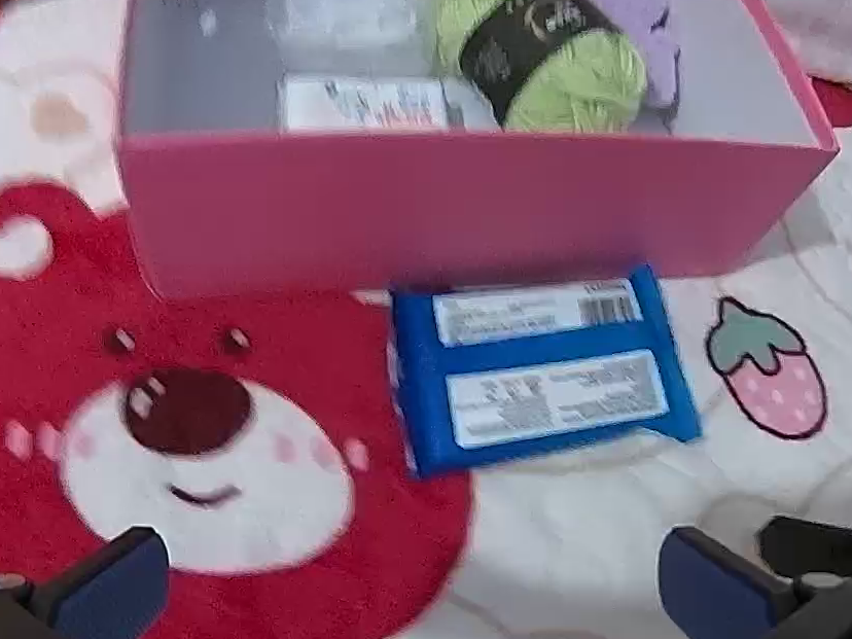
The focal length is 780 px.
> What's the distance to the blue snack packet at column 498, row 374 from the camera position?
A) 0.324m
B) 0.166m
A
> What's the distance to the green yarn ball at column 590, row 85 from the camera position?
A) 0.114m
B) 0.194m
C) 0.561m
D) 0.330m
D
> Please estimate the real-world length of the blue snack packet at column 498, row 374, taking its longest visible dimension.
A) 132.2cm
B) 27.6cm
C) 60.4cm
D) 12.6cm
D
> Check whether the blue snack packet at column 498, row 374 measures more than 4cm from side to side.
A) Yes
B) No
A
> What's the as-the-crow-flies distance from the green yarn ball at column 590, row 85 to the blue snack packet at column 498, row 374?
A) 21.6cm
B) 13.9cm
B
